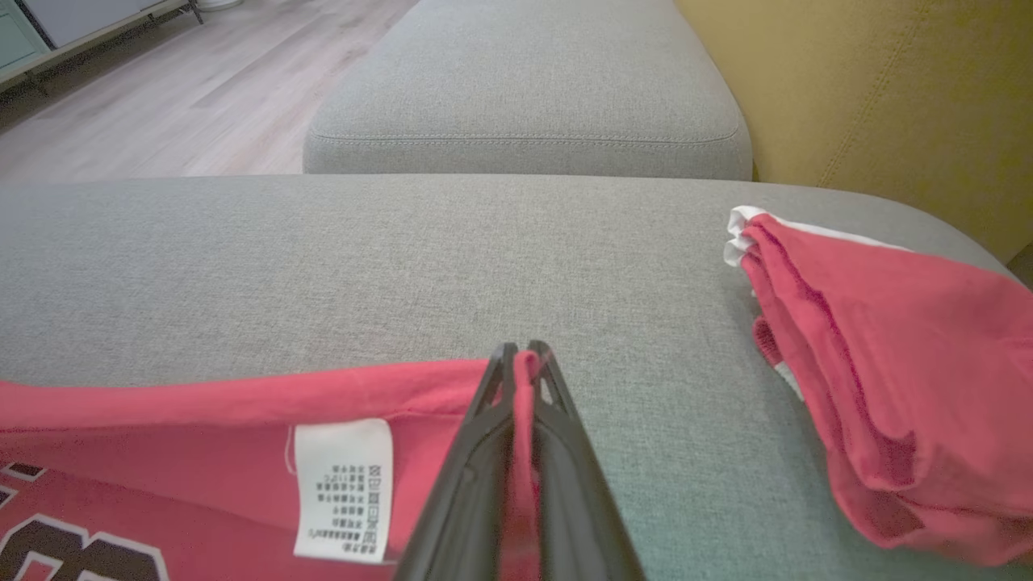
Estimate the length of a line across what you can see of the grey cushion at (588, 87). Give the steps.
True size: about 49.3 cm
Endpoints: (340, 84), (728, 90)
Apparent size = sqrt((728 - 340)^2 + (90 - 84)^2) = 388 px
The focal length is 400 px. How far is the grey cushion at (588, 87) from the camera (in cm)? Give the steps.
Depth = focal length * true size / apparent size = 400 * 49.3 / 388 = 50.8 cm
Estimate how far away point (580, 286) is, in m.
0.221
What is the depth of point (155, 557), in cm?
13.5
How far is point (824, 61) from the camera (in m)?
0.377
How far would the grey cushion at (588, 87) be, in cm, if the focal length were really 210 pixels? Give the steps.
Depth = focal length * true size / apparent size = 210 * 49.3 / 388 = 26.7 cm
